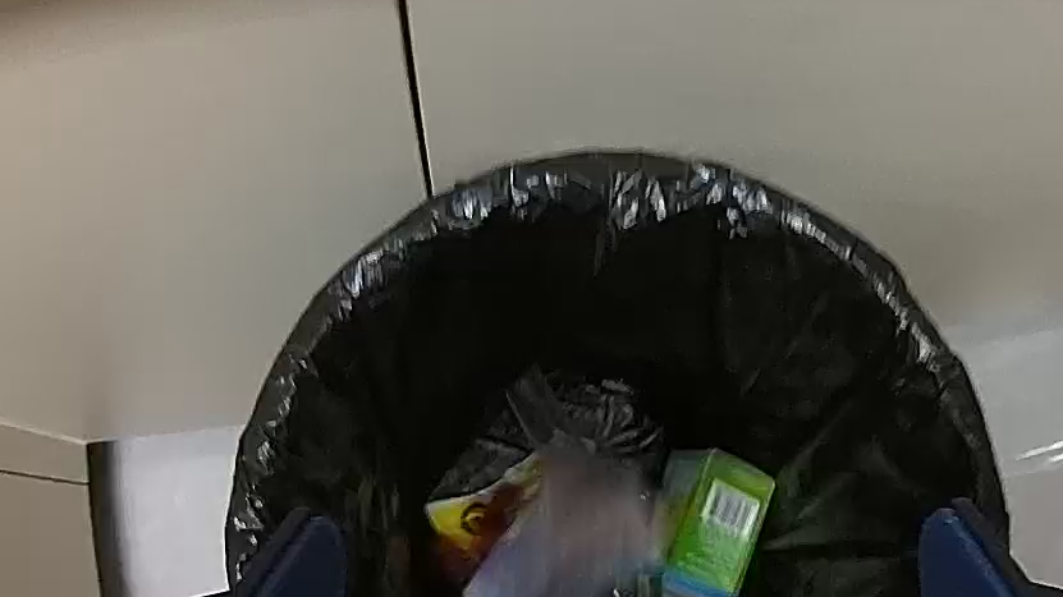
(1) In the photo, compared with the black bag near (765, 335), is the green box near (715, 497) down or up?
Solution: Down.
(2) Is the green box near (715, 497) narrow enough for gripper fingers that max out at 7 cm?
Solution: Yes.
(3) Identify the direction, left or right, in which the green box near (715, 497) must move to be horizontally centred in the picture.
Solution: Left.
